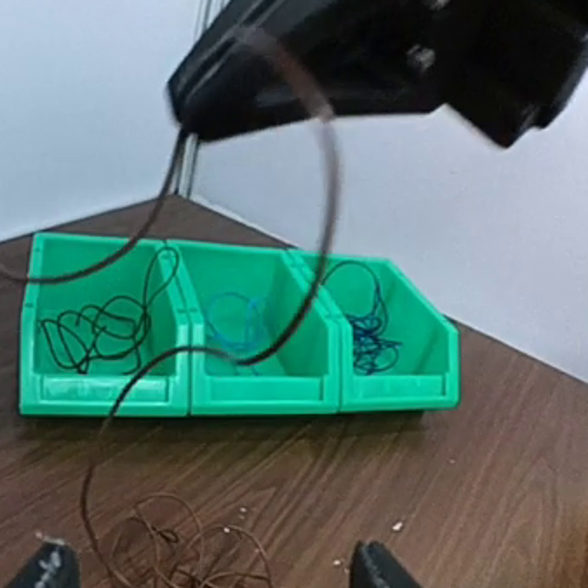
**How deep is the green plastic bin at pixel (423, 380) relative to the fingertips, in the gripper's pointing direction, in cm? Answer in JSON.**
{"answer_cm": 32.6}

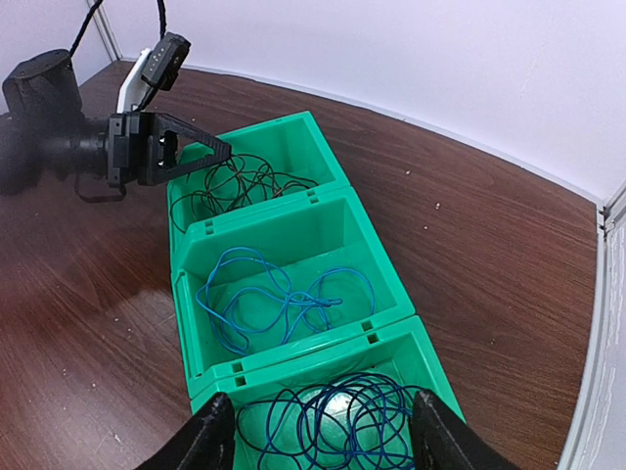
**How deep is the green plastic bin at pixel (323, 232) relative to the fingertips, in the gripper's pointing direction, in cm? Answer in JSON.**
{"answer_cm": 21.2}

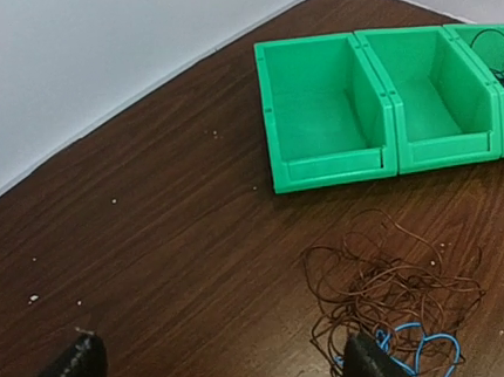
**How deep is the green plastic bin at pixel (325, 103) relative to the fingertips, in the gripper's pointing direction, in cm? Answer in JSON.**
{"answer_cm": 39.0}

